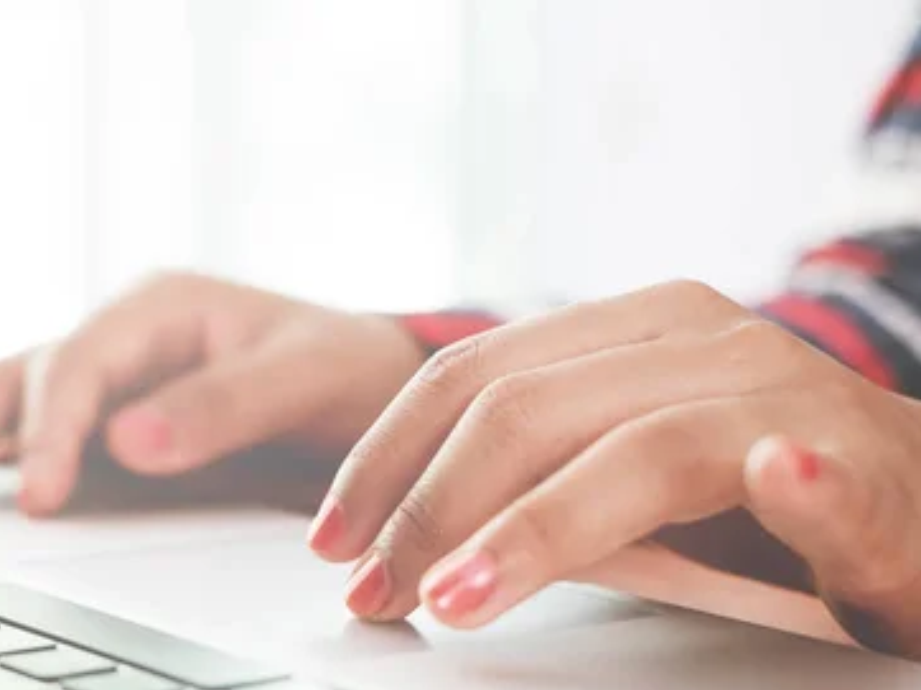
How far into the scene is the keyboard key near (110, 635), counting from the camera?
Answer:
about 52.7 cm
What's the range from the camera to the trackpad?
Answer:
about 58.0 cm
